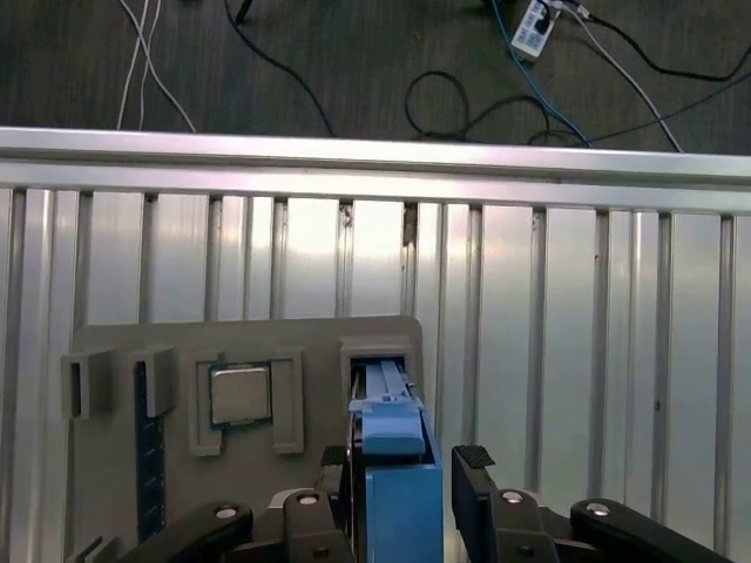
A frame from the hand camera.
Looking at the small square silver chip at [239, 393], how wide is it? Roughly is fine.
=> Just about 3 cm.
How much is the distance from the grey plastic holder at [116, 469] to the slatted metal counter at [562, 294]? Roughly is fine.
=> Estimated: 29 cm.
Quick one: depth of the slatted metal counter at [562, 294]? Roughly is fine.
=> The depth is 29 cm.
